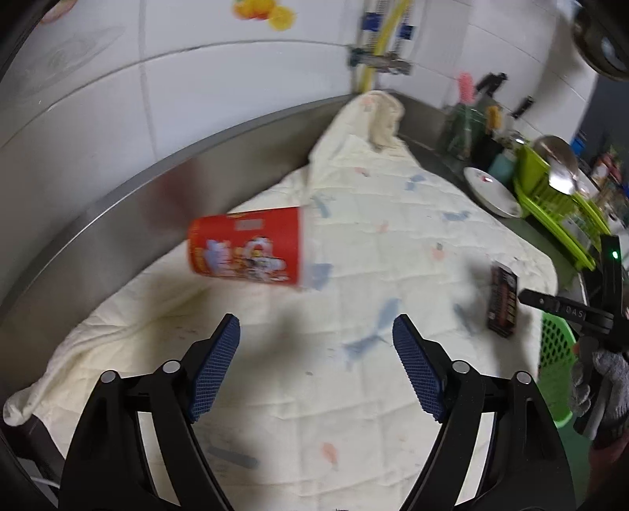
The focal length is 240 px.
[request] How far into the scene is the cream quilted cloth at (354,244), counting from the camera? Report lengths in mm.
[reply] 309
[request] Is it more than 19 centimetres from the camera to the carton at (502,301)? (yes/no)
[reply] Yes.
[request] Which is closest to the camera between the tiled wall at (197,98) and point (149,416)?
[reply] point (149,416)
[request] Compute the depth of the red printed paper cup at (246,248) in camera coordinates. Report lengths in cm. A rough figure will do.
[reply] 19
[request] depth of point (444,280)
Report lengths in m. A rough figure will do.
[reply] 0.29
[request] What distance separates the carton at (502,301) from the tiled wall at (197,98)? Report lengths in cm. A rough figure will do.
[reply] 45
